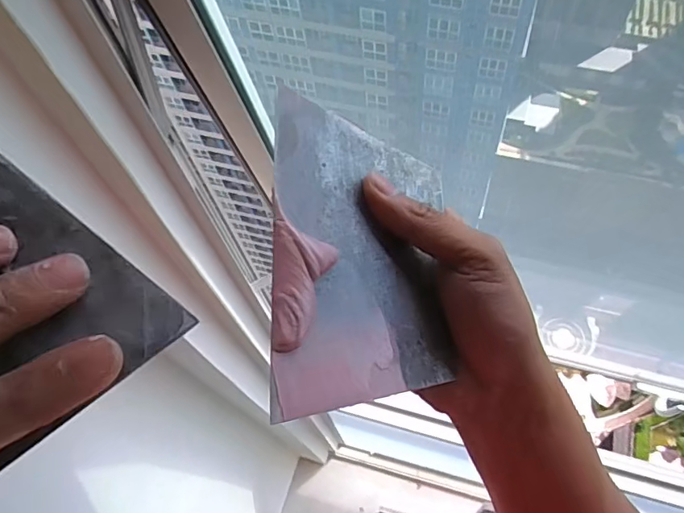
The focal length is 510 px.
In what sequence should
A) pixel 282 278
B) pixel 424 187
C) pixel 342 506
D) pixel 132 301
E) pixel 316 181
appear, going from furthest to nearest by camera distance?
1. pixel 342 506
2. pixel 424 187
3. pixel 316 181
4. pixel 282 278
5. pixel 132 301

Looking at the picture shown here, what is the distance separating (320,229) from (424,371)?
0.08 m

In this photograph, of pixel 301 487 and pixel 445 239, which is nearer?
pixel 445 239

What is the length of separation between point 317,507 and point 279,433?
0.30 meters

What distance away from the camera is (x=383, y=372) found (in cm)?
22.1

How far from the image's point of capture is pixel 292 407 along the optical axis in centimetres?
19.2

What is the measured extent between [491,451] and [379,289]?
0.363ft

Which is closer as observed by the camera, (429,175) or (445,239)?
(445,239)

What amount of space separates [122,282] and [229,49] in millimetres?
296

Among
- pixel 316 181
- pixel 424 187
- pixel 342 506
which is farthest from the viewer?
pixel 342 506

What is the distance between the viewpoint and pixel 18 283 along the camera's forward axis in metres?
0.16

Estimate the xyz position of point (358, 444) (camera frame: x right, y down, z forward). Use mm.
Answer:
(64, 681, 1860)

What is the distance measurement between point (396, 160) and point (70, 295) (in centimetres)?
16.1

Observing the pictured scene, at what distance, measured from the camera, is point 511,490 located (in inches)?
10.86

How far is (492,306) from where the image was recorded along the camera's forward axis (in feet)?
0.75

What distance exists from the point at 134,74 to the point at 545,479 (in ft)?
1.28

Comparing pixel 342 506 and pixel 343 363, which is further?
pixel 342 506

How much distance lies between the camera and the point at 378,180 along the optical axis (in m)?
0.24

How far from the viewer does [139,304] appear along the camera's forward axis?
0.17 m

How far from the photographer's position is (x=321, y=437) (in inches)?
74.02

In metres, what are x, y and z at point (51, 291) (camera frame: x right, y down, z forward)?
(-0.087, 0.011, 0.162)

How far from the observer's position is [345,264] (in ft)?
0.74

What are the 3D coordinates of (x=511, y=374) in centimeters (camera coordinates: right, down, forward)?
(8.1, 5.7, 24.2)
